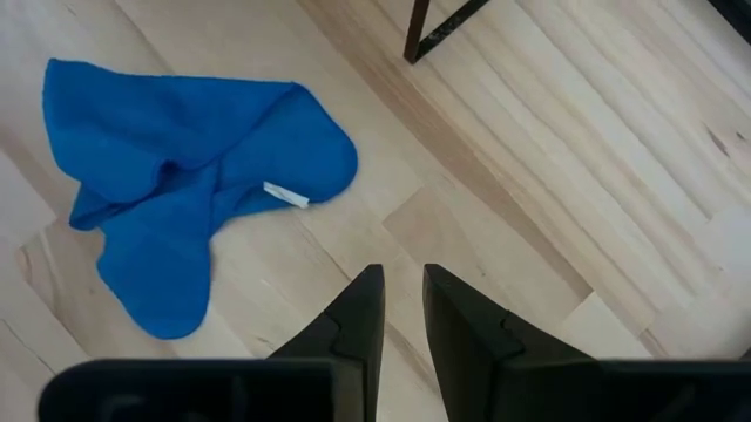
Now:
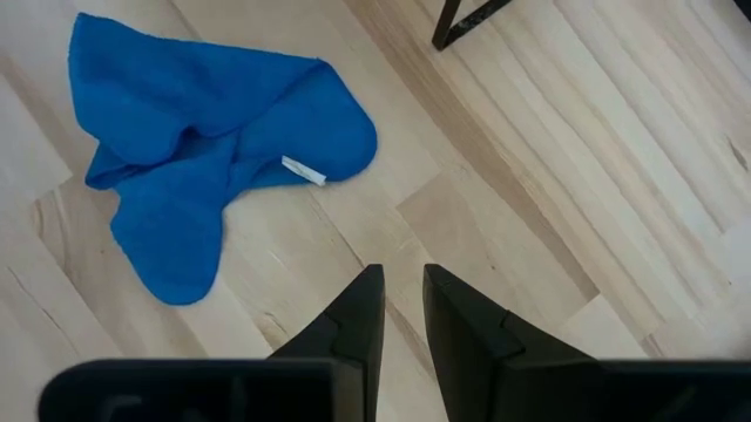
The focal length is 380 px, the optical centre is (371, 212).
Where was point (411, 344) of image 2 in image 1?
[408, 358]
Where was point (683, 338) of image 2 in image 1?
[680, 328]
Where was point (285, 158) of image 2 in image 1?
[267, 184]
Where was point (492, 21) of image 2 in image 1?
[461, 30]
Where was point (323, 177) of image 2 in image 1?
[306, 199]
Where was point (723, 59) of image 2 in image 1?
[692, 48]
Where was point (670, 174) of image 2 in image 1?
[652, 166]
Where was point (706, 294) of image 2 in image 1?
[699, 283]
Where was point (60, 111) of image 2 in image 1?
[40, 156]
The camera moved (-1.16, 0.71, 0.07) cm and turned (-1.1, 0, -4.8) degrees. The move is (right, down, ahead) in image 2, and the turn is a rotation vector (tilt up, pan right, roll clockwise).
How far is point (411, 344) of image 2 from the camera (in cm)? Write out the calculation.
Same point in image 1: (408, 358)
Lens distortion: small
With the camera's turn undone = (408, 358) rotated by (1.1, 0, 4.8) degrees = (396, 352)
Parallax in x = 396 − 411 = -15 px
Pixels from centre = 396 − 371 = 25 px
Depth = (focal length × move right − pixels from centre × move ahead) ÷ parallax = (380 × (-1.16) − 25 × 0.07) ÷ (-15) = (-440.8 − 1.75) ÷ (-15) = -442.55 ÷ (-15) = 29.5 cm
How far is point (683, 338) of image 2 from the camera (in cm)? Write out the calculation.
Same point in image 1: (680, 328)
Lens distortion: small
With the camera's turn undone = (680, 328) rotated by (1.1, 0, 4.8) degrees = (668, 345)
Parallax in x = 668 − 683 = -15 px
Pixels from centre = 668 − 371 = 297 px
Depth = (focal length × move right − pixels from centre × move ahead) ÷ parallax = (380 × (-1.16) − 297 × 0.07) ÷ (-15) = (-440.8 − 20.79) ÷ (-15) = -461.59 ÷ (-15) = 30.8 cm
